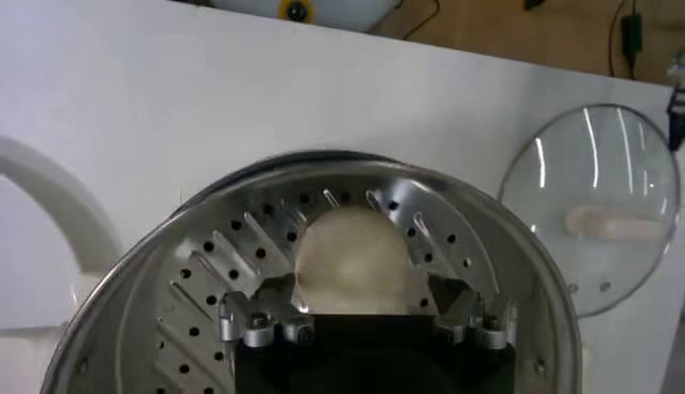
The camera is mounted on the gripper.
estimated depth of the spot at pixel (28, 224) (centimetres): 32.1
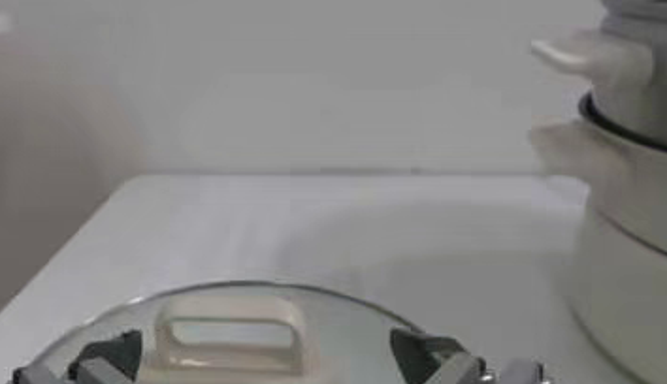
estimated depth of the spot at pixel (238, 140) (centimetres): 75.5
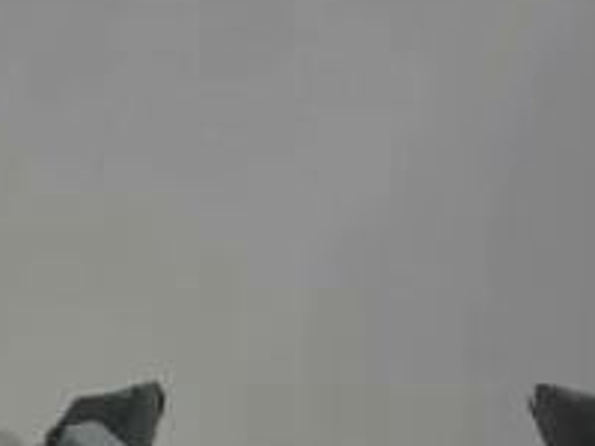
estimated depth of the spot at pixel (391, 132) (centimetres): 63.4
